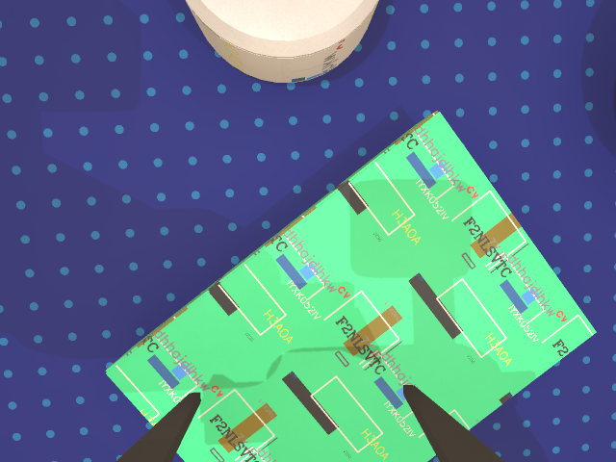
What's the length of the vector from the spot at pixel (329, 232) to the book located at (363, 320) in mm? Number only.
41
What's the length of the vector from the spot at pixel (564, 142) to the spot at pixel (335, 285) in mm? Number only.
138
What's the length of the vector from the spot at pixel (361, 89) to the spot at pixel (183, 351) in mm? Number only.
145
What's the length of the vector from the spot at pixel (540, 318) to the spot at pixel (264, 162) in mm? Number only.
145
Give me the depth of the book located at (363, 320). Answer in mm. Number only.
142
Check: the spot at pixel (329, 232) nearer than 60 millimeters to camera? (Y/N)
N
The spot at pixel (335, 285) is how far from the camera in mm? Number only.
140
